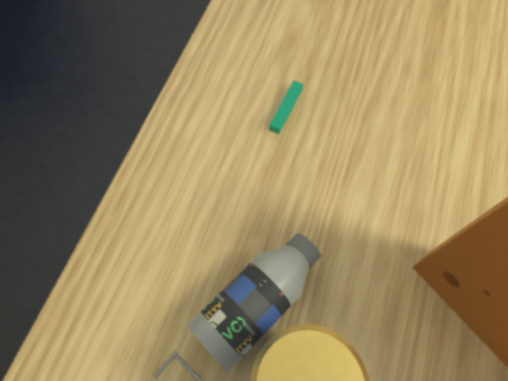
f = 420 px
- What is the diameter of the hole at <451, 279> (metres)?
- 0.016 m.
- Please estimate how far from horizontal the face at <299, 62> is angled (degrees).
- 0 deg.
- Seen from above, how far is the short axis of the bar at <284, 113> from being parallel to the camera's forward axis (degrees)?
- 64 deg.
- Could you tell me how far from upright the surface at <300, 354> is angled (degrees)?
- 90 deg.
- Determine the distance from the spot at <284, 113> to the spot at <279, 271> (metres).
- 0.185 m.
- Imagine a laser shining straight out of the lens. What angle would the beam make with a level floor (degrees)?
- 66 deg.
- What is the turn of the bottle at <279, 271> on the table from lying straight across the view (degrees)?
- 45 deg.
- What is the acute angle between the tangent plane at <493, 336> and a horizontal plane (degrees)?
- 90 deg.
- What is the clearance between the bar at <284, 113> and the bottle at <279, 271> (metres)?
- 0.122 m.
